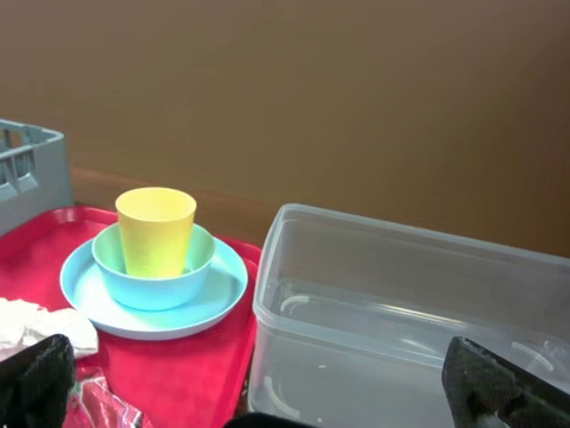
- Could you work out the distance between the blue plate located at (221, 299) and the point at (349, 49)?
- 372 mm
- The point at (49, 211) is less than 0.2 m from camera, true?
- No
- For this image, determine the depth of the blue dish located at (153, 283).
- 325 mm
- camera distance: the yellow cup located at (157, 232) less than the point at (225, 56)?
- Yes
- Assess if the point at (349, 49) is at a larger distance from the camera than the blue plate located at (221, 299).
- Yes
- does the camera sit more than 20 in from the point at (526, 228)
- Yes
